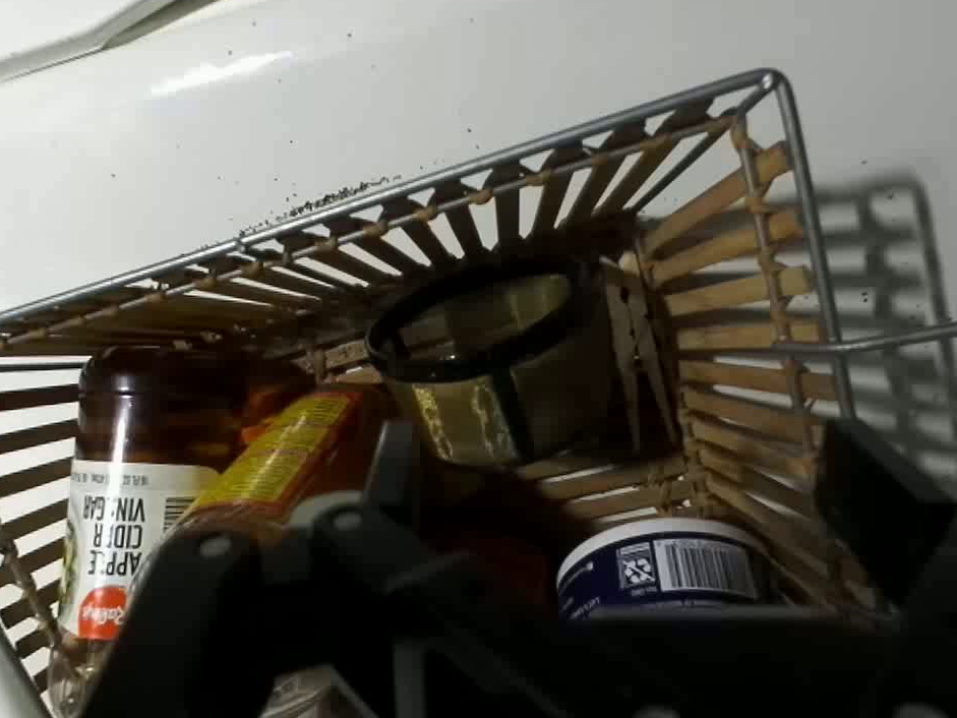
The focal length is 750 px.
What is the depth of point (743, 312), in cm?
27.8
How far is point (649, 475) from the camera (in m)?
0.339
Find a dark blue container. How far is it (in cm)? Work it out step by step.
Position in the image: (660, 571)
Endpoints: (558, 573), (764, 556)
Size in the image = √((764 - 558)² + (573 - 556)²) = 207 px
Actual size ≈ 7.6 cm
Depth = focal length · actual size / size in the image = 750 · 7.6 / 207 = 27.5 cm
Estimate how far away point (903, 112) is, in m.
0.297
